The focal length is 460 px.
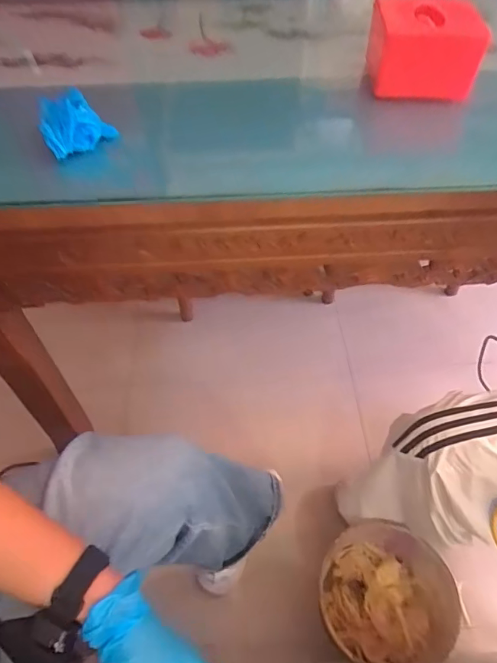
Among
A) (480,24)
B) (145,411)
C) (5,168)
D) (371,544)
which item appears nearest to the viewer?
(480,24)

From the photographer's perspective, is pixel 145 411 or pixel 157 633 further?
pixel 145 411

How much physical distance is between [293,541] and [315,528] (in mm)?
51

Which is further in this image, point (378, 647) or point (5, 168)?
point (378, 647)

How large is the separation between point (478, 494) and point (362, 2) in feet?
2.508

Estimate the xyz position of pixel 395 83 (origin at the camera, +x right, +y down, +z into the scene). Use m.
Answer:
(0.179, -0.301, 0.559)

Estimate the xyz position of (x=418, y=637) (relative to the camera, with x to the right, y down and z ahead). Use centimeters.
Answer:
(26.1, 47.1, 70.7)

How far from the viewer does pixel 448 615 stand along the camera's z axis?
702 mm

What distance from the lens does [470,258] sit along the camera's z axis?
0.582 m

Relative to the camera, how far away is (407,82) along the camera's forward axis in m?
0.558

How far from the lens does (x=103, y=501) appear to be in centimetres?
48.8

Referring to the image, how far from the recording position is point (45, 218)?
460 millimetres

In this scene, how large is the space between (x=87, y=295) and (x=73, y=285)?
2.2cm

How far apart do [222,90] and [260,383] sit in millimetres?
659

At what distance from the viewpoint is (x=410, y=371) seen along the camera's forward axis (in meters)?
1.120

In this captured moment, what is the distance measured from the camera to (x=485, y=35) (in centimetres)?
51.0

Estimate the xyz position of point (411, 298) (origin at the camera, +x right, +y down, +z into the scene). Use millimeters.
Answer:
(468, -94, 1320)

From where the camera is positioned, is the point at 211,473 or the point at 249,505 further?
the point at 249,505

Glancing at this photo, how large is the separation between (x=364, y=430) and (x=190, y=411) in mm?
393

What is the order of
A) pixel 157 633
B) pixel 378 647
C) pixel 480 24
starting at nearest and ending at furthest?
pixel 157 633
pixel 480 24
pixel 378 647

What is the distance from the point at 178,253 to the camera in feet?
1.752

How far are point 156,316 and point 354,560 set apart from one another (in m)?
0.724

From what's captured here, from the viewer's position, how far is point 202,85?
0.570 m
